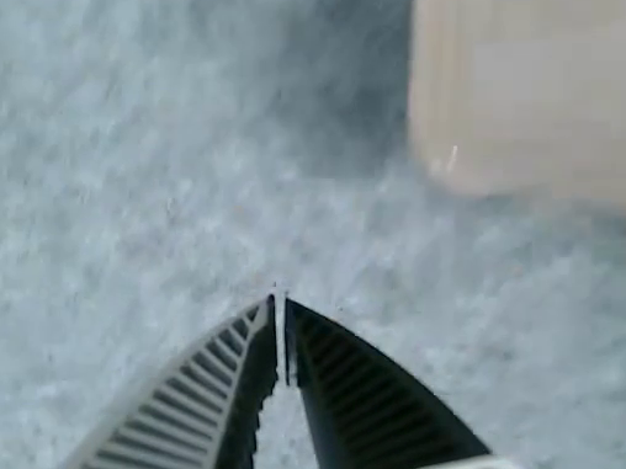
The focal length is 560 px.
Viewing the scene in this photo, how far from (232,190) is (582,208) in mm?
103

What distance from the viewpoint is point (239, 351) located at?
10.8 centimetres

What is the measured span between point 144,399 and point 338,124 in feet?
0.33

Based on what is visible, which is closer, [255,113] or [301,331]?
[301,331]

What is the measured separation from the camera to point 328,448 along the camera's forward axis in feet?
0.29

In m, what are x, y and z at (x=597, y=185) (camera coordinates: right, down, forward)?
(0.076, -0.013, 0.150)

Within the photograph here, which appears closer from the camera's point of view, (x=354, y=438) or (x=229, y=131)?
(x=354, y=438)

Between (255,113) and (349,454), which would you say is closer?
(349,454)

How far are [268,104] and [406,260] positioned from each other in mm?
63

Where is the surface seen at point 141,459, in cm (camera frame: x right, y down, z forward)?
(-2.5, 3.3, 8.2)

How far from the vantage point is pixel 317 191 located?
0.17 metres

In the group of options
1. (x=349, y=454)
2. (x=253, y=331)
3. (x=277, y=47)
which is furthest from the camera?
(x=277, y=47)

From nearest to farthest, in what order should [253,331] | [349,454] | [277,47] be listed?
[349,454] < [253,331] < [277,47]

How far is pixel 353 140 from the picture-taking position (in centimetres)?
16.5

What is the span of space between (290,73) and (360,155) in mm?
32

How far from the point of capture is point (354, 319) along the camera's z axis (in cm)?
18.0

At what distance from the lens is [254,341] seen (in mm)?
111

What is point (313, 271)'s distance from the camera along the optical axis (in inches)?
7.02

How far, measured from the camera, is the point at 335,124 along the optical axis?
0.541 feet

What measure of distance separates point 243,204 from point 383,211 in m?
0.04

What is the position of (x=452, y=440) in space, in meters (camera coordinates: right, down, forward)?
(0.021, 0.031, 0.084)

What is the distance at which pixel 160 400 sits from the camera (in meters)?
0.09
